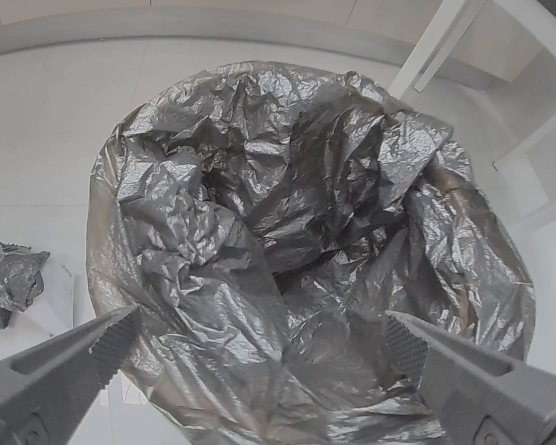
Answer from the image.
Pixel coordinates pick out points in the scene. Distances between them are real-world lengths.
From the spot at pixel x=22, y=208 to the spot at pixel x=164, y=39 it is 51.0 cm.
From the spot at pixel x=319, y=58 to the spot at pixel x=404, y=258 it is 64.0 cm.
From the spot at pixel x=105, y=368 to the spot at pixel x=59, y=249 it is 34.3 cm.
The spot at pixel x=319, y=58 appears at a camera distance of 61.3 cm.
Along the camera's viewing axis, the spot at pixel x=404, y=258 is 17.9 cm out.
